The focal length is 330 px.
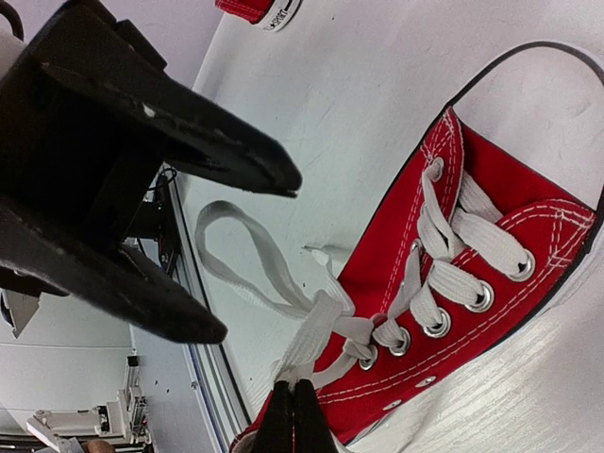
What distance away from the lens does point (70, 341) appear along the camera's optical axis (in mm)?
1419

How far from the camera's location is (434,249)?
10.6cm

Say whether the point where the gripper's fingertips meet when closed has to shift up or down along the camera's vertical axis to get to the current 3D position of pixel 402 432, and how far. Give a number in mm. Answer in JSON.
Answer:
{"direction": "down", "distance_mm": 63}

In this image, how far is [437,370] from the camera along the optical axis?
96mm

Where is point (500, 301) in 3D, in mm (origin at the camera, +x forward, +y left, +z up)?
(82, -61, -22)

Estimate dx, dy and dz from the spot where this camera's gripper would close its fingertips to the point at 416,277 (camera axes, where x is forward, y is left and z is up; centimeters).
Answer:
(1.8, -4.2, 3.3)

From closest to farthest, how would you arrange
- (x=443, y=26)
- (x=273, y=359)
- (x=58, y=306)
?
(x=443, y=26) < (x=273, y=359) < (x=58, y=306)

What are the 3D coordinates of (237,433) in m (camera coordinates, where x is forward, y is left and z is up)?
(0.064, 0.013, -0.047)

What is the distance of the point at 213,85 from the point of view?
1.467 feet

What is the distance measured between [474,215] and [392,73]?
0.412 feet

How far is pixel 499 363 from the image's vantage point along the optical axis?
116mm

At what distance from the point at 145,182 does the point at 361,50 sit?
173 millimetres

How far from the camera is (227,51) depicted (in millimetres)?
418

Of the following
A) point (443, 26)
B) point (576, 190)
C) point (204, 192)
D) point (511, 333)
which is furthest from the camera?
point (204, 192)

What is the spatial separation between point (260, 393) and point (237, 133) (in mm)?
270

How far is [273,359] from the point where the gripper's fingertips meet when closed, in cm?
17.4

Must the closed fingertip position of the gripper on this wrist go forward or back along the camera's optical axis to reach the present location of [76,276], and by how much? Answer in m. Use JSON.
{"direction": "back", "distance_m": 0.044}

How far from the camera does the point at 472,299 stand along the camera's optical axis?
85mm

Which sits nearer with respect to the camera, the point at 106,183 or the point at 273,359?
the point at 106,183

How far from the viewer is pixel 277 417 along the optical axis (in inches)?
2.76

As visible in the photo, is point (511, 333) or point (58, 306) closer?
point (511, 333)

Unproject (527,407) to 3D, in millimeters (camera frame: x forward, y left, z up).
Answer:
(100, -100, -78)

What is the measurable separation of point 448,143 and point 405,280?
0.05 metres

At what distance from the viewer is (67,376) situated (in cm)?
137.8

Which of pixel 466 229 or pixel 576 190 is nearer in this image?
pixel 576 190

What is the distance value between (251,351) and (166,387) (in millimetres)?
314

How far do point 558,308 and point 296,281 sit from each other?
0.578 feet
